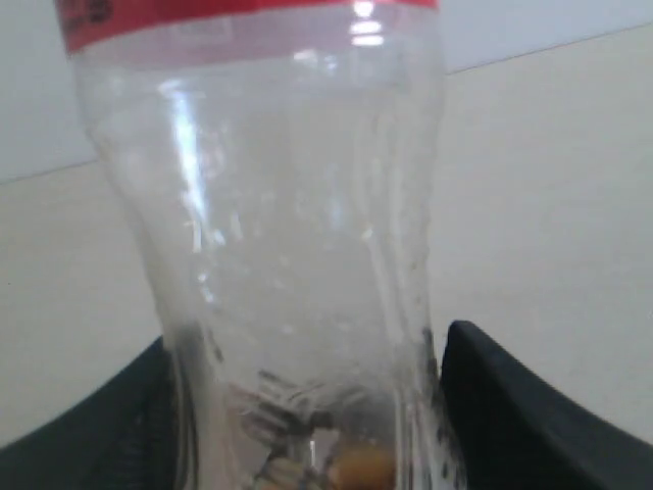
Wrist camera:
How far off is the point at [649, 287] from whoever took this picture? -> The point at [649, 287] sits about 33.3 cm away.
The point at [557, 257] is how far from the point at [423, 61]? -> 22.9 cm
I'd like the distance from the camera to the point at [558, 90]. -> I'd estimate 45.2 cm.
Could you figure out which of the point at [512, 47] and the point at [557, 257] is farther away? -> I'd go with the point at [512, 47].
Checking: how far is the point at [445, 176] from the point at [649, 287]? -> The distance is about 16.5 cm.
